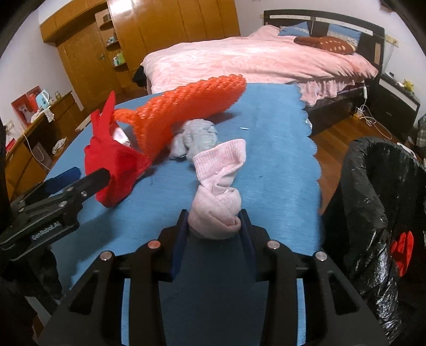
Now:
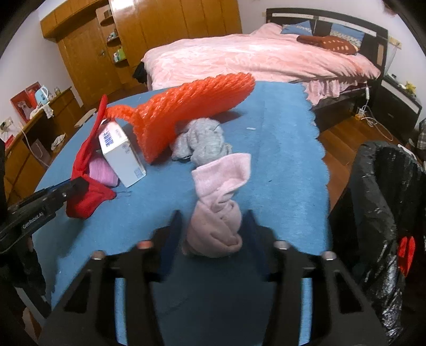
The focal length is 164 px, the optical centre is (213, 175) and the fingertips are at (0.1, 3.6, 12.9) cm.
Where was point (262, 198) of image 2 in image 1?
[255, 192]
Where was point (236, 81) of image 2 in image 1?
[227, 82]
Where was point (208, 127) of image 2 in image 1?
[202, 127]
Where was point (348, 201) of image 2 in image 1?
[338, 194]
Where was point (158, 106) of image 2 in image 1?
[155, 107]
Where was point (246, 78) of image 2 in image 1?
[237, 79]
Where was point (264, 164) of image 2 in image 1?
[256, 161]
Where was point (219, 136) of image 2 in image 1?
[213, 135]
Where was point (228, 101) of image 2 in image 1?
[221, 102]
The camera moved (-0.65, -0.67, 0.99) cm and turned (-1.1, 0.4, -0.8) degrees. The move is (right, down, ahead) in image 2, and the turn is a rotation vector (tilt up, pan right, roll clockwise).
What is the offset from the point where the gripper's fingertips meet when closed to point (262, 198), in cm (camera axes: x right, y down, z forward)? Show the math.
Match in image 1: (255, 192)
Lens distortion: small
Without the rotation = (255, 192) rotated by (1.1, -0.4, 0.8) degrees = (253, 189)
Disparity in x = 253 - 262 = -9 px, too small to triangulate
Depth ≈ 14.0 cm
Right of the camera ≈ 4.4 cm
Down from the camera ≈ 2.1 cm
Offset = (right, down, depth) - fingertips = (4.4, 2.1, 14.0) - (0.1, 3.6, 12.9) = (4.3, -1.5, 1.1) cm
Would the fingertips close on that exact spot? maybe
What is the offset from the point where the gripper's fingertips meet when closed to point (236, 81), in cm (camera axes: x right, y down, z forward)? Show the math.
Match in image 1: (227, 82)
Lens distortion: too large to triangulate
Depth ≈ 15.1 cm
Right of the camera ≈ 2.3 cm
Down from the camera ≈ -9.9 cm
Offset = (right, down, depth) - fingertips = (2.3, -9.9, 15.1) - (0.1, 3.6, 12.9) = (2.2, -13.5, 2.2) cm
Would the fingertips close on that exact spot? no
